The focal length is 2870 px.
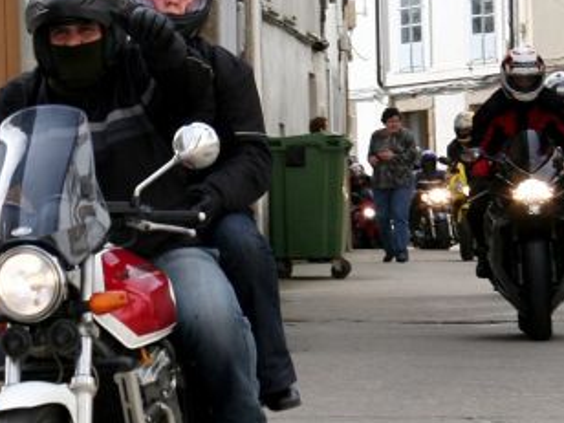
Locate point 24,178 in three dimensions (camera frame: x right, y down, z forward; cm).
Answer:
(-62, -8, 688)

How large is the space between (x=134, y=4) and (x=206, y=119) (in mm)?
390

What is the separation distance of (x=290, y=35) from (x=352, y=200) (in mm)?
7852

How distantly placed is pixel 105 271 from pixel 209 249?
0.61 m

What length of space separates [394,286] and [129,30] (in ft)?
58.7

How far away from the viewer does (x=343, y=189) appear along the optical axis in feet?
92.6

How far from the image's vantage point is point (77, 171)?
22.8ft

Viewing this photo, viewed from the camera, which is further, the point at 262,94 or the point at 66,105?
the point at 262,94

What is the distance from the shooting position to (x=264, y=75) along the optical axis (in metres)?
33.2

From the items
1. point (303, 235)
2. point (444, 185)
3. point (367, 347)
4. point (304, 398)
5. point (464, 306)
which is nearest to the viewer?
point (304, 398)

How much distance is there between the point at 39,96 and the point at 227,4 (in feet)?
48.7

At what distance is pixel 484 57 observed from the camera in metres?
60.5

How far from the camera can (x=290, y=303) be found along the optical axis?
72.3 feet

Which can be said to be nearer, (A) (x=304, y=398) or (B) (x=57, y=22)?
(B) (x=57, y=22)

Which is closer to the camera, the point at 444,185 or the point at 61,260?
the point at 61,260

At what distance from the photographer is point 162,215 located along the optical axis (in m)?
7.14

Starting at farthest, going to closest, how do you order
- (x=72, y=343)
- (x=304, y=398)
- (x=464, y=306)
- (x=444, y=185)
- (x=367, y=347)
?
(x=444, y=185)
(x=464, y=306)
(x=367, y=347)
(x=304, y=398)
(x=72, y=343)

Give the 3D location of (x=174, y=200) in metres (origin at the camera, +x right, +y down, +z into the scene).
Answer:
(-0.28, -0.03, 7.57)

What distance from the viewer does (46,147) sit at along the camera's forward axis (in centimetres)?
695

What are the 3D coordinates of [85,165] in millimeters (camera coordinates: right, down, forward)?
(-479, -111, 6995)

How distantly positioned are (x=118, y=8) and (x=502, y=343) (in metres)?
9.65

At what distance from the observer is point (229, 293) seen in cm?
739

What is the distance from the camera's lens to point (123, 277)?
705 centimetres
